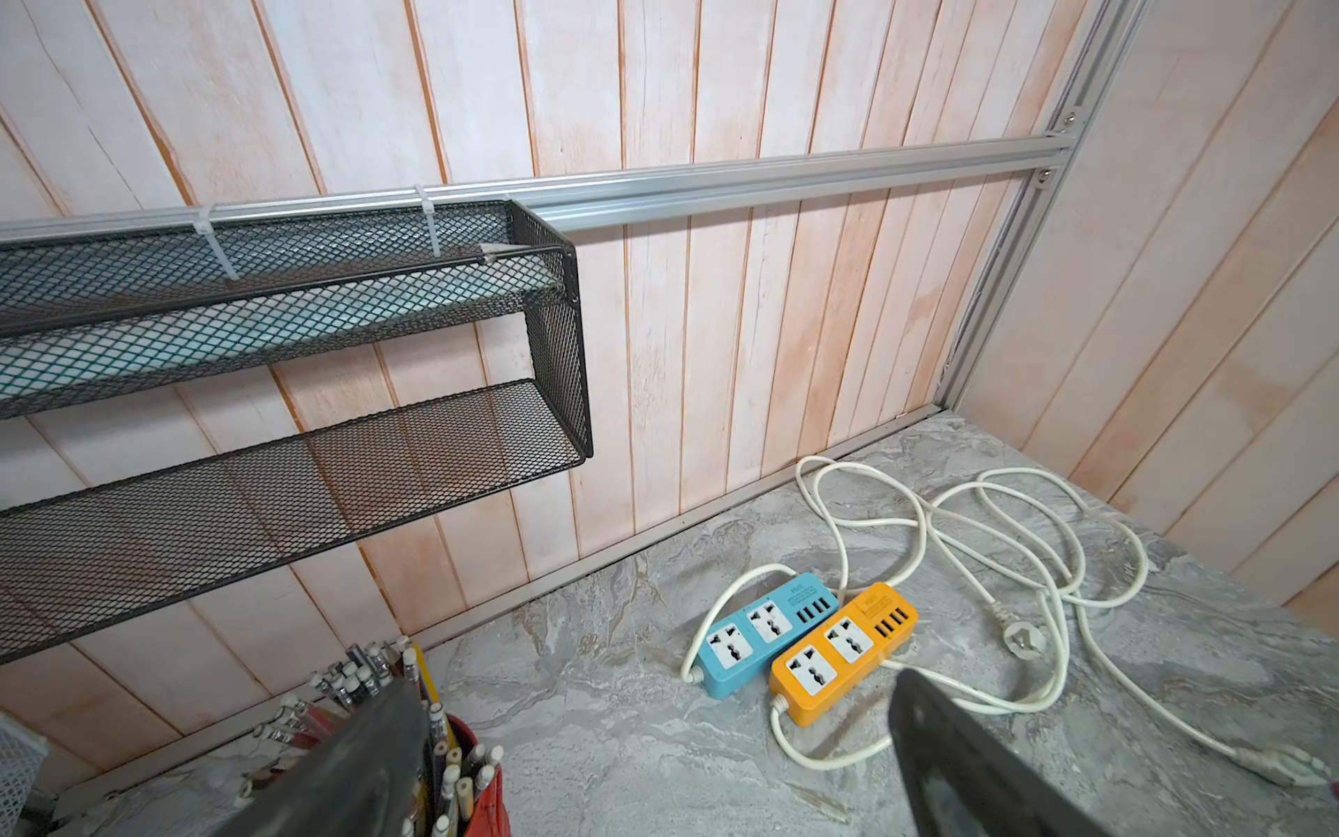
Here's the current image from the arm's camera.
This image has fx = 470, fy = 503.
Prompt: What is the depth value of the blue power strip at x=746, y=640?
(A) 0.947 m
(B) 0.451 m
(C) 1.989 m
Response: B

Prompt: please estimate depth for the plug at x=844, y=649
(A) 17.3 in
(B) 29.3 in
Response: A

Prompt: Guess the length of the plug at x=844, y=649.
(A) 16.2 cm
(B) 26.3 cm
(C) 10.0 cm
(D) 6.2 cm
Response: A

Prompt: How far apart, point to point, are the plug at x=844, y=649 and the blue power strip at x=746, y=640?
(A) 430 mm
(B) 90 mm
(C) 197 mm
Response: B

